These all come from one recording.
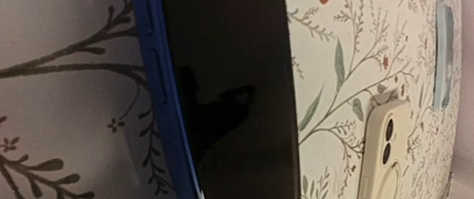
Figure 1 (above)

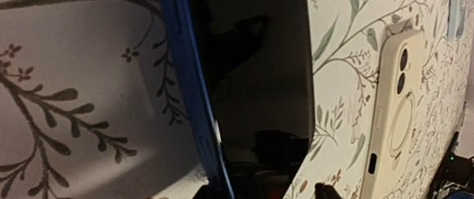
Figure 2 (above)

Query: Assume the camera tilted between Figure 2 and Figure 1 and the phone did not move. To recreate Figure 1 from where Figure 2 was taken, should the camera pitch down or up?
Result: Up.
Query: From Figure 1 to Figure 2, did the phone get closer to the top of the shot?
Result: Yes.
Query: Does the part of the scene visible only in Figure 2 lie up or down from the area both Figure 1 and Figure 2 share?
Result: Down.
